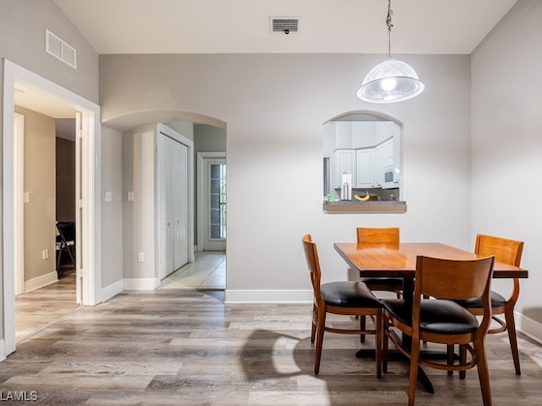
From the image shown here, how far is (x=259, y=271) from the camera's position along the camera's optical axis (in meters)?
3.25

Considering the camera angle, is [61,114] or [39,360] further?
[61,114]

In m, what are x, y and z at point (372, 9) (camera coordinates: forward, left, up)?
(2.64, -0.96, 1.81)

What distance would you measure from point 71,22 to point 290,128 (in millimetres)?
2405

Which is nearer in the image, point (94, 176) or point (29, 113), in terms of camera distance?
point (94, 176)

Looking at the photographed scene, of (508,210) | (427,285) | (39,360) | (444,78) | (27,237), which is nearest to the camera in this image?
(427,285)

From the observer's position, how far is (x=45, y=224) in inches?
160

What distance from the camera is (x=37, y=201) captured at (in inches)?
156

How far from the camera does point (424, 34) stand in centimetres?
289

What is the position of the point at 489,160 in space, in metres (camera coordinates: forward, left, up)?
(2.84, -2.22, 0.43)

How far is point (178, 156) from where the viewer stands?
4.80m

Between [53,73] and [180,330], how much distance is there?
8.51 ft

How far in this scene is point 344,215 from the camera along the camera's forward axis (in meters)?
3.21

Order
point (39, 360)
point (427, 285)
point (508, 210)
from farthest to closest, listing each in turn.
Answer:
point (508, 210) > point (39, 360) > point (427, 285)

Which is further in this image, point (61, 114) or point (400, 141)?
point (61, 114)

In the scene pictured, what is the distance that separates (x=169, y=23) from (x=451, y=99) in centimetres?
311

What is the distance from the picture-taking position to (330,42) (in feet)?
9.96

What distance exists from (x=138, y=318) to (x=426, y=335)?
8.35 ft

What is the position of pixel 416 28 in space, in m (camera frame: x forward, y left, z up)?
(2.83, -1.47, 1.75)

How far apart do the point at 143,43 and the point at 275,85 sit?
149 centimetres

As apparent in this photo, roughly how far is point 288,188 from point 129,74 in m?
2.22

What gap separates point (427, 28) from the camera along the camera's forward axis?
2825 millimetres

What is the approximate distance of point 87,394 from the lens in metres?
1.75
